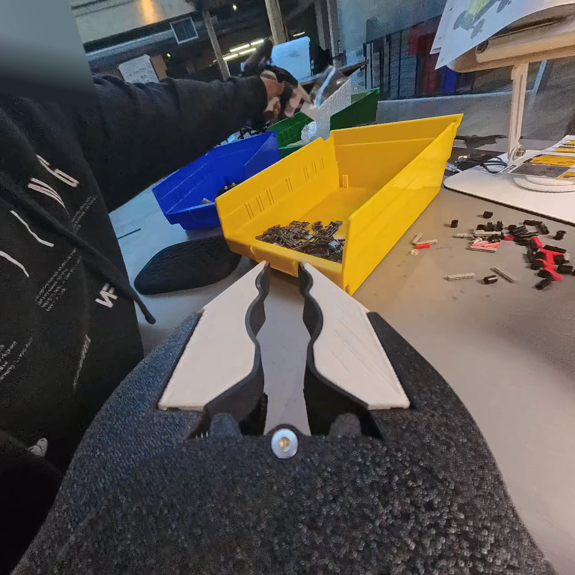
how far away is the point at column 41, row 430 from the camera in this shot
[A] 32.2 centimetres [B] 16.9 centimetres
B
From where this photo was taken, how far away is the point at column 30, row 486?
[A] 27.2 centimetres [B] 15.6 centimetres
B
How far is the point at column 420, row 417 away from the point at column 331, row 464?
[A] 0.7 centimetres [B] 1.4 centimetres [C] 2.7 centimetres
C
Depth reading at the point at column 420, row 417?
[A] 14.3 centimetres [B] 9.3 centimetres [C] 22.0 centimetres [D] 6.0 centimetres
D
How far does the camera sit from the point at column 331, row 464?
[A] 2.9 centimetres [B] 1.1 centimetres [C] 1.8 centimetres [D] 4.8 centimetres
D
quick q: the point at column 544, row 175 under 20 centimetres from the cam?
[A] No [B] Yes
A
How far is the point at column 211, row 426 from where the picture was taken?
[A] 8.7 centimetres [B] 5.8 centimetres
B
